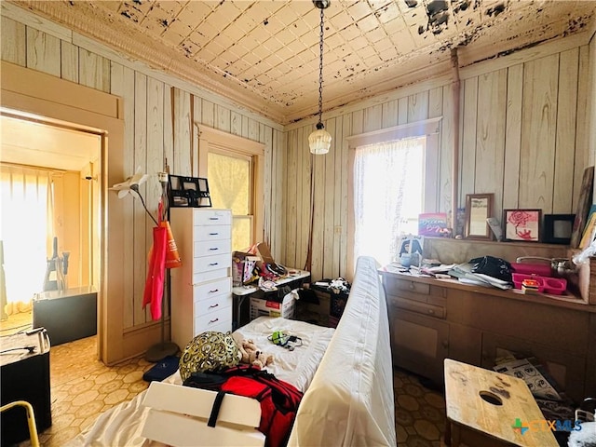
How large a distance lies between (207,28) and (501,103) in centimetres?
250

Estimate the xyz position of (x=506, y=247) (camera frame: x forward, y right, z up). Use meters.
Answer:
(1.87, 1.68, -0.19)

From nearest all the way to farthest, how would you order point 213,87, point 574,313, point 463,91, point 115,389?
point 574,313 < point 115,389 < point 463,91 < point 213,87

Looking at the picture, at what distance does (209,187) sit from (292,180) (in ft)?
3.98

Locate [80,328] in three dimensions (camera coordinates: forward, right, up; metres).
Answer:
(2.53, -2.36, -1.14)

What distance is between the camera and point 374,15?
169cm

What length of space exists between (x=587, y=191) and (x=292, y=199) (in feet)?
9.13

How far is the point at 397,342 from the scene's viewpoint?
202 centimetres

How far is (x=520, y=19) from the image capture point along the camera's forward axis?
1.70m

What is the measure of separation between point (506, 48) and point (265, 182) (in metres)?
2.72

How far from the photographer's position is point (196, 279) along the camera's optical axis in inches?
82.1

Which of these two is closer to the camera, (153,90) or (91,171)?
(153,90)

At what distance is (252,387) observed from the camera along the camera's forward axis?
1030 millimetres

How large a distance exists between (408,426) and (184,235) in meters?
2.23

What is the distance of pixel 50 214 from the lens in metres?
3.64

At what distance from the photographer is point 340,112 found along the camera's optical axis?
2938 millimetres

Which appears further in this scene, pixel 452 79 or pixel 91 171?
pixel 91 171

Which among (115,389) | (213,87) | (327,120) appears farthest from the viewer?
(327,120)

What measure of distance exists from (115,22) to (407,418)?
3570mm

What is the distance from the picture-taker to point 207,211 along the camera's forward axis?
2.15 metres

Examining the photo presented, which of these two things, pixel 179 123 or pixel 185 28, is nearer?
pixel 185 28

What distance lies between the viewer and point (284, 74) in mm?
2457

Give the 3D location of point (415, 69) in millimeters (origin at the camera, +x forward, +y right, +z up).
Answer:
(2277, 1155, 1511)
